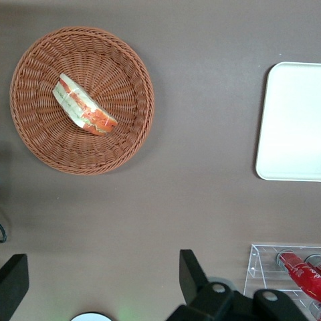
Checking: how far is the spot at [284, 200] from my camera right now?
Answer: Roughly 65.3 centimeters
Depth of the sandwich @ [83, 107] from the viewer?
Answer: Roughly 48.8 centimeters
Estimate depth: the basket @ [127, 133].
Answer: Roughly 57.8 centimeters
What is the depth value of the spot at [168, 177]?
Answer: Roughly 61.9 centimeters
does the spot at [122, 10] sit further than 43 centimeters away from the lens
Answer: Yes
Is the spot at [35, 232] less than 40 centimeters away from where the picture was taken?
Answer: No
